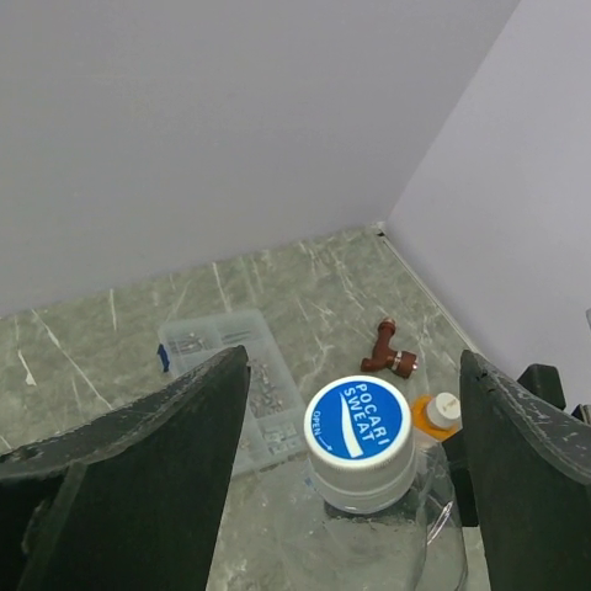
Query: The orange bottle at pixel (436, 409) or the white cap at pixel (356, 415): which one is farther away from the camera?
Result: orange bottle
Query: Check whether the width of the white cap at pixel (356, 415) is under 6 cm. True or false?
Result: True.
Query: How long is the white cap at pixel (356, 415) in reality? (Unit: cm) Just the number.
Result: 4
